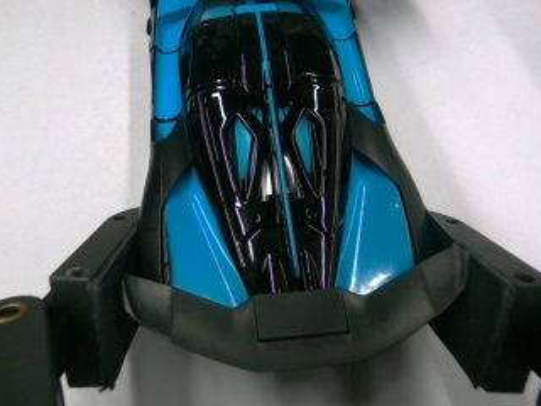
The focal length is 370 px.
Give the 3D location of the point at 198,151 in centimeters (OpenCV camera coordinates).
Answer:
(-1.6, -1.1, 8.0)

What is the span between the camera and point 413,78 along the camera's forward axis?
0.139 metres

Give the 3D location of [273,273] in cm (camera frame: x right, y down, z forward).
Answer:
(0.0, 1.3, 7.0)

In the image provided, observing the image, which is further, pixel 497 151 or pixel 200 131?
pixel 497 151

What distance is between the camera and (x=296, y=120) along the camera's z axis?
0.082 metres

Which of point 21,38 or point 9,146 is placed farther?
point 21,38

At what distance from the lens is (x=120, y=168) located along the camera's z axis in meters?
0.117

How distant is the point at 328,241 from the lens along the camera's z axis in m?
0.073

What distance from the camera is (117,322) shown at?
2.68 inches

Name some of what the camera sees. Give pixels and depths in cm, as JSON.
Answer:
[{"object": "car", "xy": [266, 127], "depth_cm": 8.0}]

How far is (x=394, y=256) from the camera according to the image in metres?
0.074

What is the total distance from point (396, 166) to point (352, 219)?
17 mm

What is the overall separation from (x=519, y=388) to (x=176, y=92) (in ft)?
0.302

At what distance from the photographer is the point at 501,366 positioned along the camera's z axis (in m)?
0.065

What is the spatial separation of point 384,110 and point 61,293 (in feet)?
0.377

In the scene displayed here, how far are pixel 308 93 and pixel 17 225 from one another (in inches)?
3.71

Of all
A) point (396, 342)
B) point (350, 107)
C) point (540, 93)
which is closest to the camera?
point (396, 342)

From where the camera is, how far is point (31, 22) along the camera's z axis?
14.4 centimetres
